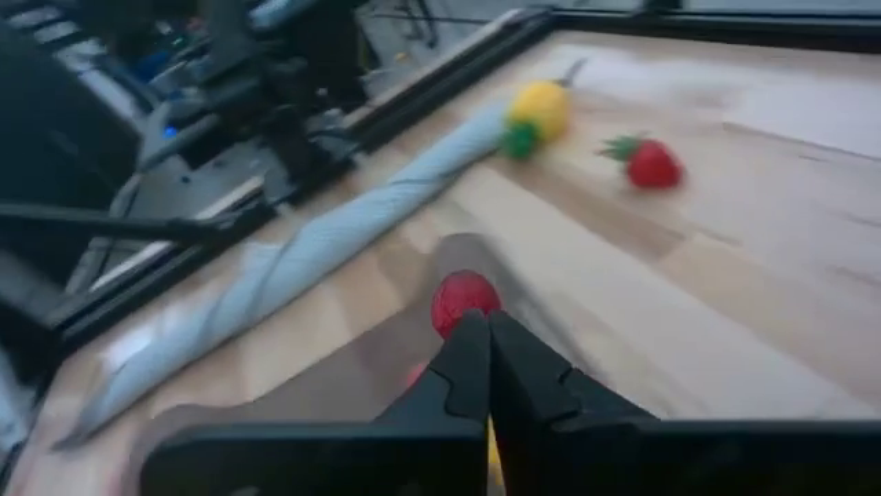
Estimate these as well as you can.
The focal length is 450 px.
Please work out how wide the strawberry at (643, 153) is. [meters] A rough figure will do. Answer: 0.03 m
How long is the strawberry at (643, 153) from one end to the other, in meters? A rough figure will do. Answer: 0.05 m
